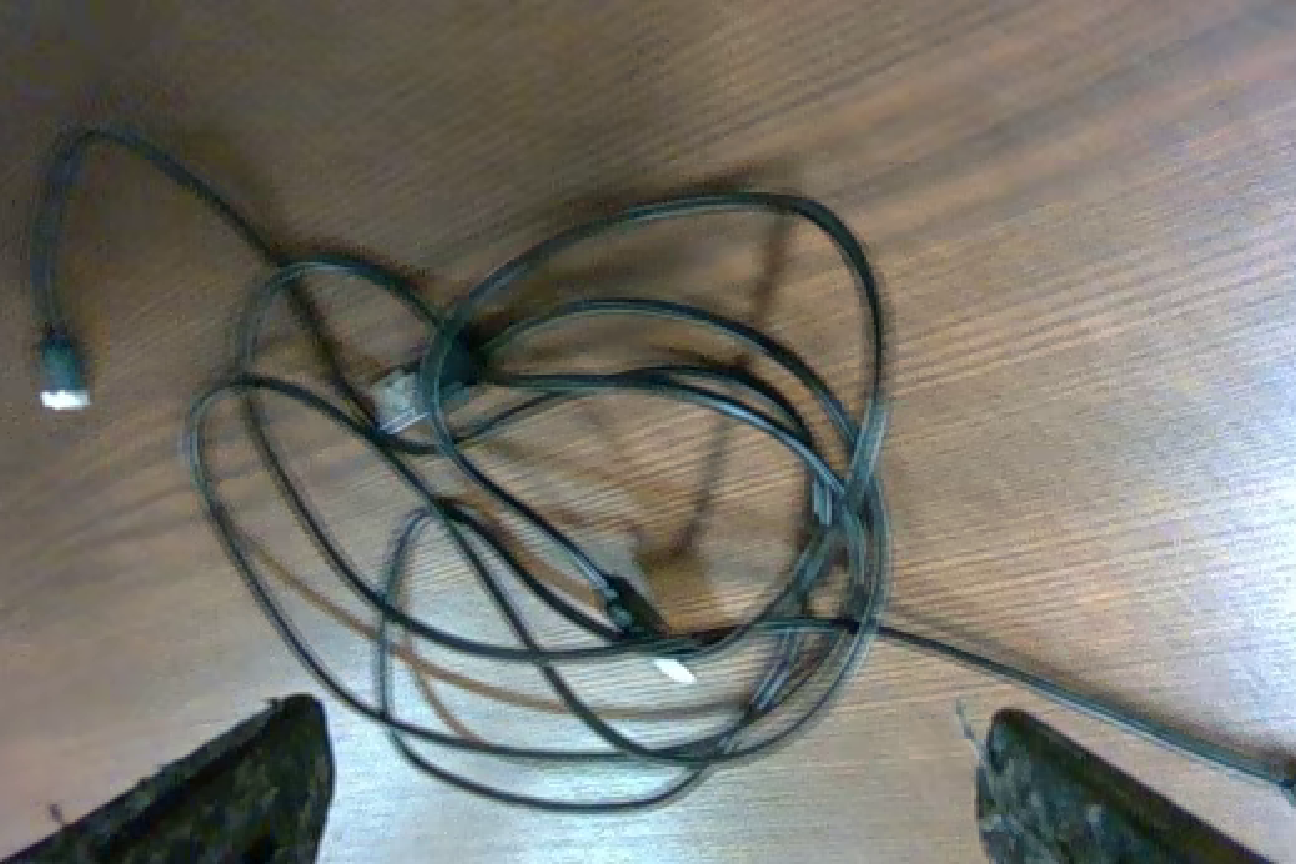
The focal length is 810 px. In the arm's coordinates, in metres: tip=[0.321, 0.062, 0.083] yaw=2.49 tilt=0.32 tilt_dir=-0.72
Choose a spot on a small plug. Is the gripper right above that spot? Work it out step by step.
Small plug: at (66, 395)
Where the gripper would land: (799, 450)
Gap right in the picture ≈ -0.229 m
Gap up in the picture ≈ -0.016 m (measured in the arm's xy plane; from this camera angle, the point appears above the landing spot)
Picture right, in the arm's axes = (cos(yaw), sin(yaw)) = (cos(2.49), sin(2.49)) = (-0.795, 0.606)
Picture up, in the arm's axes = (-sin(yaw), cos(yaw)) = (-0.606, -0.795)
Move = gap right * picture right + gap up * picture up = -0.229 * (-0.795, 0.606) + (-0.016) * (-0.606, -0.795) = (0.192, -0.126) m
Goal = tip + move = (0.321, 0.062) + (0.192, -0.126) = (0.513, -0.064) m
Length of the move = sqrt(0.192^2 + (-0.126)^2) = 0.230 m
Lined up (within 0.02 m)? 0.230 >= 0.02, so no
